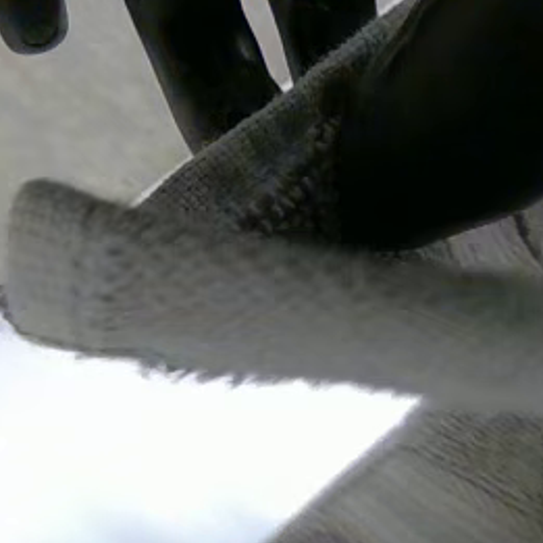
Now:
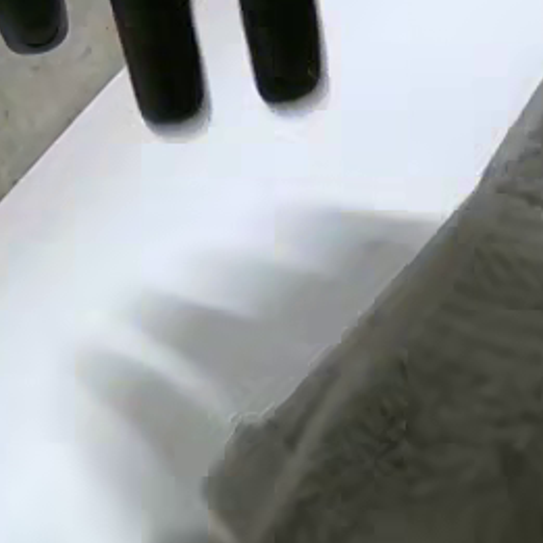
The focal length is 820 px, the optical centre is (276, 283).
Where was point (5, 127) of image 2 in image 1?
out of view
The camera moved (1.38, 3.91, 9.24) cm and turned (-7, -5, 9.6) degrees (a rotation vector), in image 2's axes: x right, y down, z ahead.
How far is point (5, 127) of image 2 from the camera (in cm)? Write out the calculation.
Match in image 1: out of view, so can't triangulate
Depth ~ 52.7 cm
